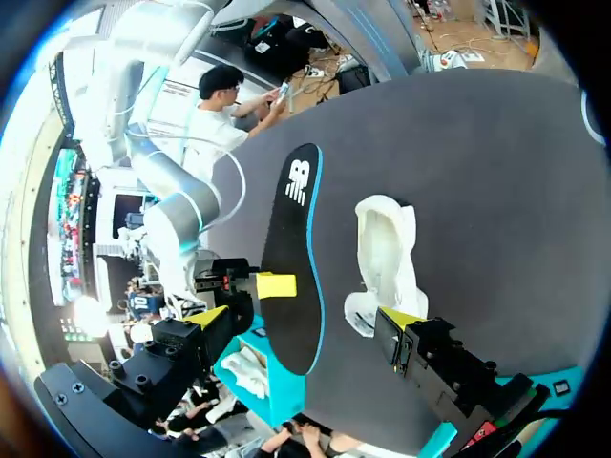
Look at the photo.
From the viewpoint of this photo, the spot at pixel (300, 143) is 0.533 meters away.
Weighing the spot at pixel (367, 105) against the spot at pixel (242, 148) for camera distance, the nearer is the spot at pixel (367, 105).
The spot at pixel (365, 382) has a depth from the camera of 0.366 meters.
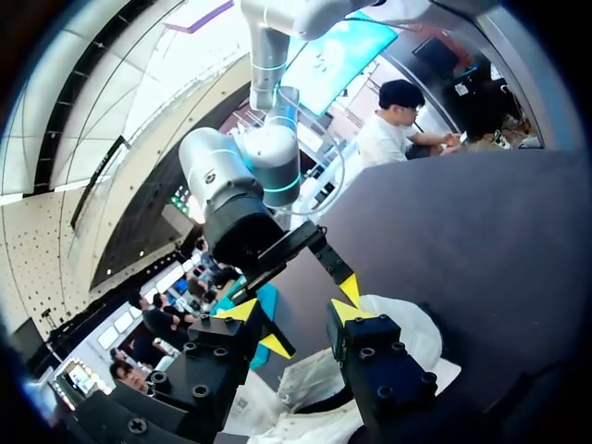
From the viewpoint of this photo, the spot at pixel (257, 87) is 0.470 meters away.
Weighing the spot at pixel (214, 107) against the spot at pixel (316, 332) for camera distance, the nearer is the spot at pixel (316, 332).
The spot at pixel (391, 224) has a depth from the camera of 0.388 meters.
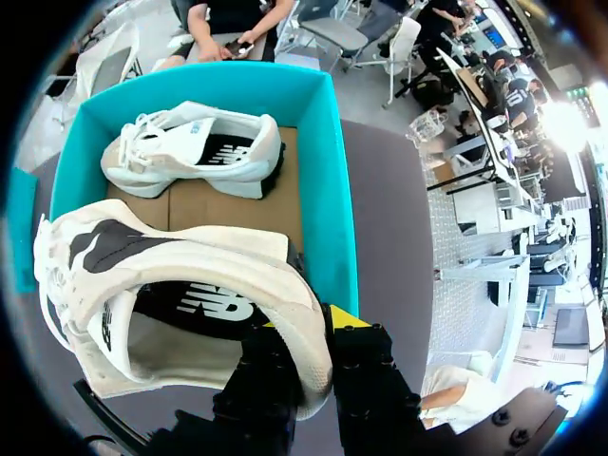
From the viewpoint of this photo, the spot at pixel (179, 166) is 0.159 meters away.
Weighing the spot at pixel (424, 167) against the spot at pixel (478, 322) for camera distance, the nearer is the spot at pixel (424, 167).
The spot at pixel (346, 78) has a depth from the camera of 1.376 meters.
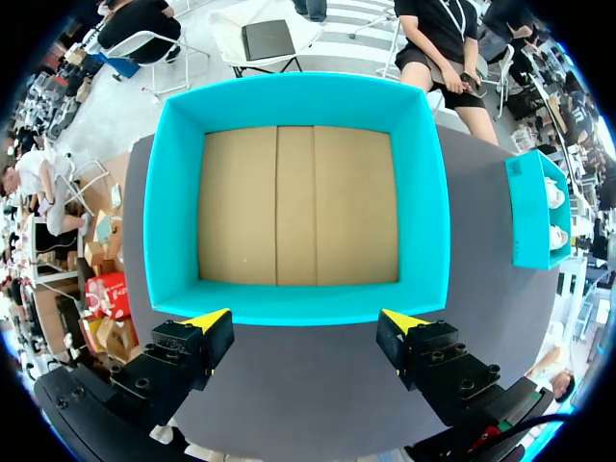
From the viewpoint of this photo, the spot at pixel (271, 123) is 0.321 meters away.
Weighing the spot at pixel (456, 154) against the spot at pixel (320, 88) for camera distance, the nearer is the spot at pixel (320, 88).
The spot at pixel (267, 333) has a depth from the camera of 0.335 meters.
